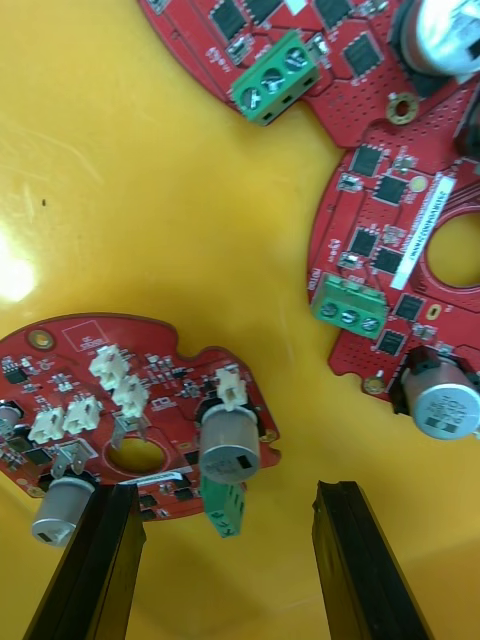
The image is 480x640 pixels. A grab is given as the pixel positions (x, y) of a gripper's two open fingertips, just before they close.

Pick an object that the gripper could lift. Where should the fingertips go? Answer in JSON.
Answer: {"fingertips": [[161, 404], [297, 420]]}

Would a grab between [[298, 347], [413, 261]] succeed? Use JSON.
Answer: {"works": true}

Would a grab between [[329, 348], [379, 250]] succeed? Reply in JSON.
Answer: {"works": true}

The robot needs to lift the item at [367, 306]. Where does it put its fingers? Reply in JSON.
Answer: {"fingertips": [[324, 351], [371, 243]]}

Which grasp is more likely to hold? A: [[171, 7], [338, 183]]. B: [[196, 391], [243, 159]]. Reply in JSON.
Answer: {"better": "A", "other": "misses"}

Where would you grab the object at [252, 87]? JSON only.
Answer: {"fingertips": [[220, 14], [319, 152]]}

